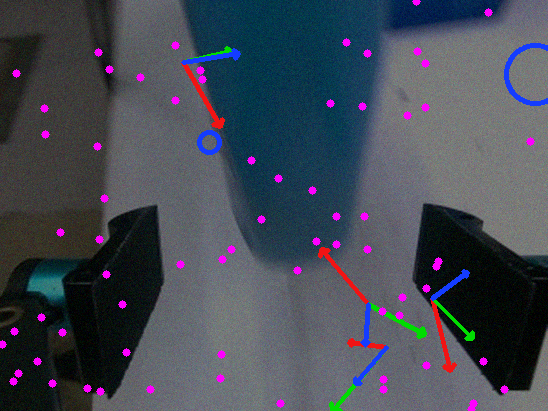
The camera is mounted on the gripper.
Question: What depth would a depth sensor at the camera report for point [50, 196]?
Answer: ~36.1 inches

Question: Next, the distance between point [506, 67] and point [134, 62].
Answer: ~13.4 inches

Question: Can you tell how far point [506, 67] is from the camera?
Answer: ~13.3 inches

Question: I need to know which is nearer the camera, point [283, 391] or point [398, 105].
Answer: point [283, 391]

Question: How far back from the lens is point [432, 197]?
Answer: ~10.6 inches

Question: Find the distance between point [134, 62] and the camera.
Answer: ~14.0 inches

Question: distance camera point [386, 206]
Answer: ~10.5 inches

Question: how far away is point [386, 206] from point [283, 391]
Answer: ~5.5 inches

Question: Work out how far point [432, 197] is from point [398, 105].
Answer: ~3.6 inches

